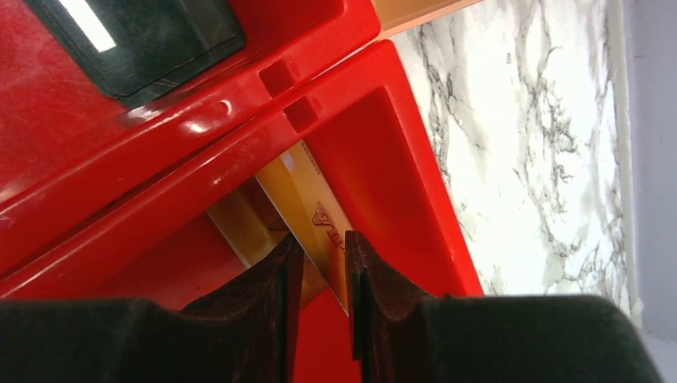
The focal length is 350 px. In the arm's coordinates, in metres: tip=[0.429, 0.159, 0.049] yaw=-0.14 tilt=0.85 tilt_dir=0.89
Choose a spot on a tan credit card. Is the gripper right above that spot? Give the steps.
Tan credit card: pixel (292, 181)
Spot straight below the gripper: (325, 236)
Offset right in the picture ≈ -0.020 m
Offset up in the picture ≈ 0.027 m
Picture right, in the arm's axes = (cos(yaw), sin(yaw)) = (cos(-0.14), sin(-0.14)) = (0.990, -0.140)
Picture up, in the arm's axes = (-sin(yaw), cos(yaw)) = (0.140, 0.990)
Move = offset right × picture right + offset up × picture up = -0.020 × (0.990, -0.140) + 0.027 × (0.140, 0.990) = (-0.016, 0.030) m
Target = tip + move = (0.429, 0.159) + (-0.016, 0.030) = (0.413, 0.189) m
Length of the move = √((-0.016)² + 0.030²) = 0.034 m
Lined up (within 0.02 m)? 0.034 ≥ 0.02, so no
